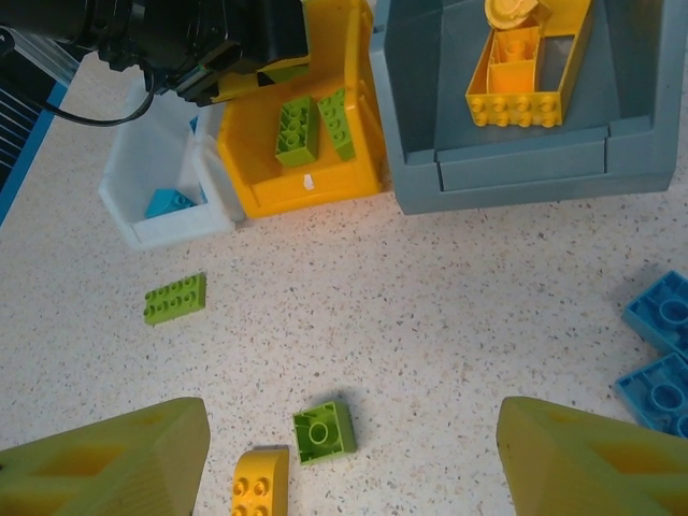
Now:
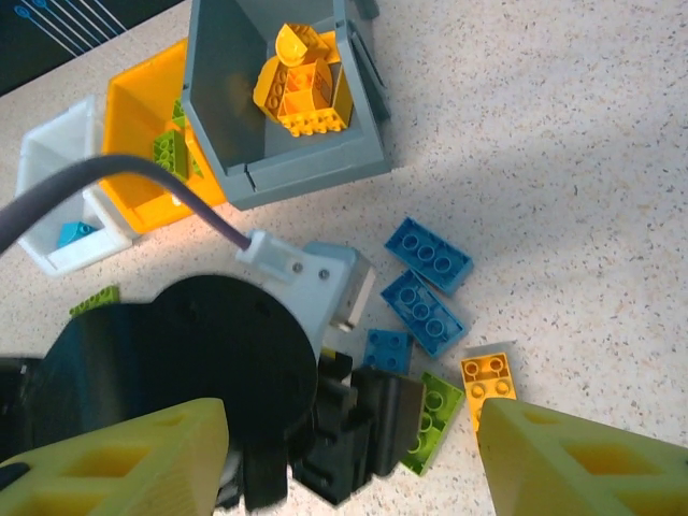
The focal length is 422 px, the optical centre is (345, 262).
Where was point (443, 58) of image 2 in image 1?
out of view
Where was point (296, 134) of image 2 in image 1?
[481, 123]
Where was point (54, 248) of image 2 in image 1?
[141, 217]
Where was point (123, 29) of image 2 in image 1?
out of view
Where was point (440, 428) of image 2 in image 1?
out of view
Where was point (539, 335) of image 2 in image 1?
out of view
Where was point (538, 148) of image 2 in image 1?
out of view
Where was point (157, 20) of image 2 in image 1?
out of view
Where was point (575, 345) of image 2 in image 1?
out of view
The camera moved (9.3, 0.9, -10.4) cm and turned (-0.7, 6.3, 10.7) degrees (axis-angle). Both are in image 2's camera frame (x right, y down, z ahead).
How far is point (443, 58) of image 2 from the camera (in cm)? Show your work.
Same point in image 1: out of view, so can't triangulate
Depth ≈ 40.2 cm
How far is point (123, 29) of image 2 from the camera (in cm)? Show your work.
Same point in image 1: out of view, so can't triangulate
Depth ≈ 65.3 cm
